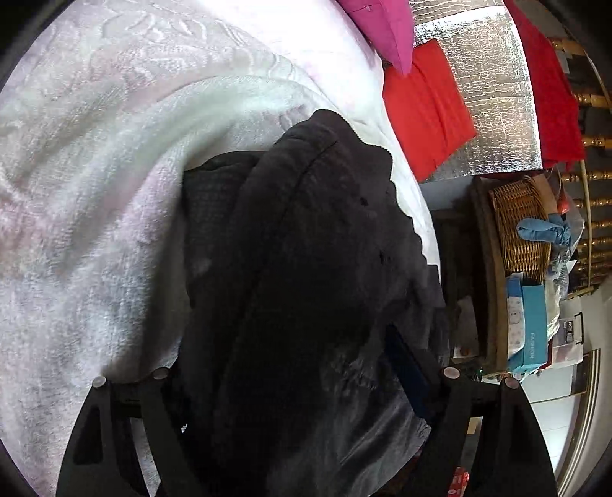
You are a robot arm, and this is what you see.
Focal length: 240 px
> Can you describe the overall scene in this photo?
A black gripper is poised over a crumpled dark cloth on a soft, pale blanket. Beyond it are pink and red cushions or fabrics and a shiny silver surface. On the right, a wicker basket and some boxes sit among other household clutter.
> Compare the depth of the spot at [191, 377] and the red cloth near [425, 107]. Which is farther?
the red cloth near [425, 107]
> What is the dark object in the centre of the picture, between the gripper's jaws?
It is a piece of black fabric, apparently a garment.
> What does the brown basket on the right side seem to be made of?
Woven wicker
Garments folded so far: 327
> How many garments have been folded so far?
So far, 327 garments have been folded.
